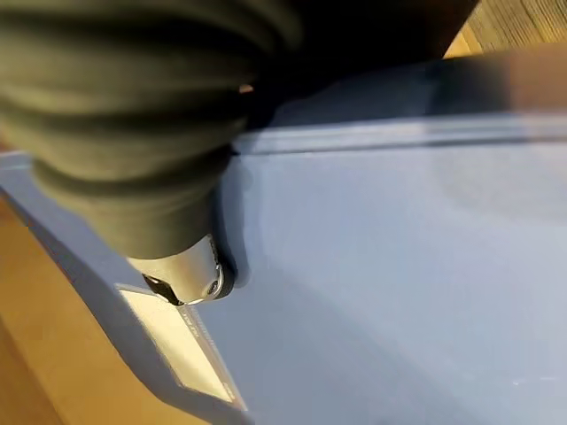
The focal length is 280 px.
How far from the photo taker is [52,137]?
0.093m

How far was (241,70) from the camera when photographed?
0.064m

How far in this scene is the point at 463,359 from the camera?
144mm

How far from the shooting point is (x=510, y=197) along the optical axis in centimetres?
9.8

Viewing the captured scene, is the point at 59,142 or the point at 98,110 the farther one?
the point at 59,142

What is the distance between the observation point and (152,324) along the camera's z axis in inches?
7.62

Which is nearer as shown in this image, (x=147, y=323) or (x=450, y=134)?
(x=450, y=134)

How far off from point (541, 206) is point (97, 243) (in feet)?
0.680

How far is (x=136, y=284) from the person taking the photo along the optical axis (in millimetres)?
165

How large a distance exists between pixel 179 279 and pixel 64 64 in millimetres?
78

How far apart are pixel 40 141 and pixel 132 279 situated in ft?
0.281

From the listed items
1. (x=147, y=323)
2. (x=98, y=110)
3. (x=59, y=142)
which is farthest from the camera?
(x=147, y=323)

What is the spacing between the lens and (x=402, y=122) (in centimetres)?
9.7

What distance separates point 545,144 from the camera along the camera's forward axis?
8.6 cm

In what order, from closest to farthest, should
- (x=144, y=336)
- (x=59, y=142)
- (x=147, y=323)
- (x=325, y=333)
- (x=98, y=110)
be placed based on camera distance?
(x=98, y=110), (x=59, y=142), (x=325, y=333), (x=147, y=323), (x=144, y=336)

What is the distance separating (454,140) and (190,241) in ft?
0.319

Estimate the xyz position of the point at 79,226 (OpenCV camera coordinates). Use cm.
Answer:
(-10.2, 0.1, 15.1)

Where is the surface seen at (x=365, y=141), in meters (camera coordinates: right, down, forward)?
(0.034, -0.030, 0.099)

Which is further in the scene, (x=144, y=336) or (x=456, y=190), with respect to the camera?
(x=144, y=336)

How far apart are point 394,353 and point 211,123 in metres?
0.151

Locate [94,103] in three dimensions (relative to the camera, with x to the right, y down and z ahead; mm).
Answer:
(-48, -34, 78)

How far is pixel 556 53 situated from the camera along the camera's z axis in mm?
93

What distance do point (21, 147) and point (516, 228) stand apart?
18.5 centimetres
